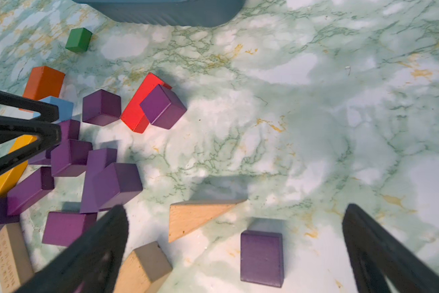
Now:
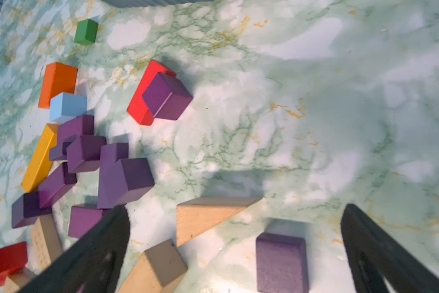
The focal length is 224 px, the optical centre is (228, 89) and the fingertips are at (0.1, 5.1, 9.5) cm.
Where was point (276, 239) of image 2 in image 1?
[258, 234]
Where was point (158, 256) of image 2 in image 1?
[146, 255]
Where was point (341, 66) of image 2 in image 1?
[315, 92]
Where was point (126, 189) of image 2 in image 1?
[117, 191]
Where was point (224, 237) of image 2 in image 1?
[210, 236]
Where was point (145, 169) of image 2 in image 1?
[134, 174]
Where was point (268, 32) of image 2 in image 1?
[258, 59]
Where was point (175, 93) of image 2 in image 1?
[173, 104]
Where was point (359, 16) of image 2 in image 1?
[330, 55]
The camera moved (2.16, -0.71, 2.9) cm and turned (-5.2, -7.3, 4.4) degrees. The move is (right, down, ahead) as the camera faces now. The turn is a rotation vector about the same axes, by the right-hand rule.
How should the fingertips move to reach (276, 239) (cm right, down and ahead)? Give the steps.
In image 1: (258, 234)
Lens distortion: small
Corrected for the turn = (258, 234) rotated by (5.2, 7.3, -4.4) degrees = (295, 207)
Disparity in y = 207 - 239 = -32 px
Pixels from centre = 207 - 89 = 118 px
Depth = (focal length × move down - pixels from centre × move ahead) / disparity = (224 × (-0.71) - 118 × 2.9) / (-32) = (-159.04 - 342.2) / (-32) = -501.24 / (-32) = 15.7 cm
Right of the camera ≈ 3.3 cm
Down from the camera ≈ 9.8 cm
Offset = (right, down, depth) - fingertips = (3.3, 9.8, 15.7) - (0.1, 5.1, 9.5) = (3.2, 4.7, 6.2) cm
Between the fingers? no
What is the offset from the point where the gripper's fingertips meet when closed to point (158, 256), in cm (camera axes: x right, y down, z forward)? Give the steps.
In image 1: (146, 255)
Lens distortion: small
Corrected for the turn = (146, 255) rotated by (5.2, 7.3, -4.4) degrees = (192, 225)
Disparity in x = 192 - 158 = 34 px
Pixels from centre = 192 - 228 = -36 px
Depth = (focal length × move right - pixels from centre × move ahead) / disparity = (224 × 2.16 - (-36) × 2.9) / 34 = (483.84 - (-104.4)) / 34 = 588.24 / 34 = 17.3 cm
Right of the camera ≈ -5.5 cm
Down from the camera ≈ 12.1 cm
Offset = (right, down, depth) - fingertips = (-5.5, 12.1, 17.3) - (0.1, 5.1, 9.5) = (-5.6, 7.0, 7.8) cm
Between the fingers? no
